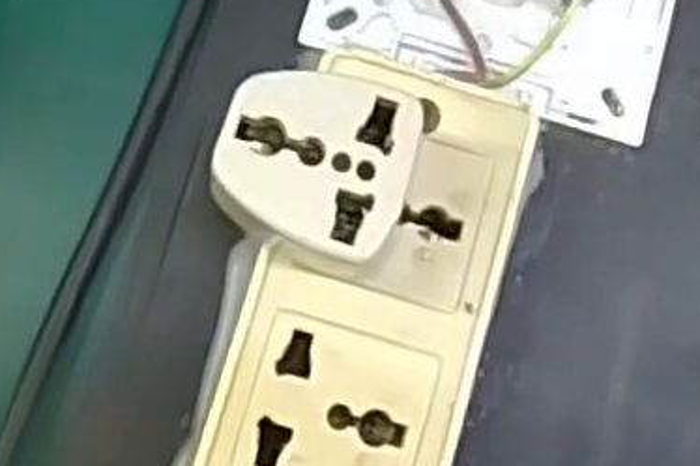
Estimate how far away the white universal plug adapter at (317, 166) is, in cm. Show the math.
Edges: (221, 129), (408, 188)
Real span ≈ 4.1 cm
Span in pixels = sqrt((408 - 221)^2 + (188 - 129)^2) = 196 px
Focal length ≈ 1190 px
Distance from the camera = focal length * real span / span in pixels = 1190 * 4.1 / 196 = 24.9 cm
